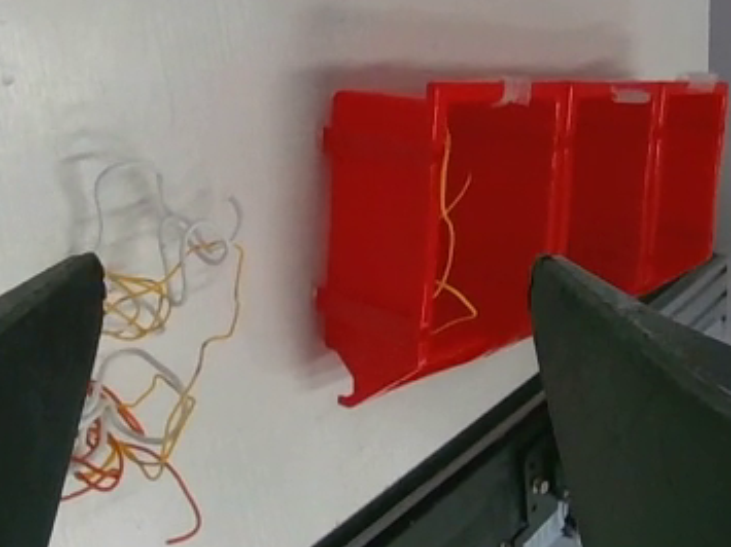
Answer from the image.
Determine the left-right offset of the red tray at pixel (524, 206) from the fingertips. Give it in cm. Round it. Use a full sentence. To be in line with the red tray at pixel (524, 206), the fingertips should slide 12 centimeters right.
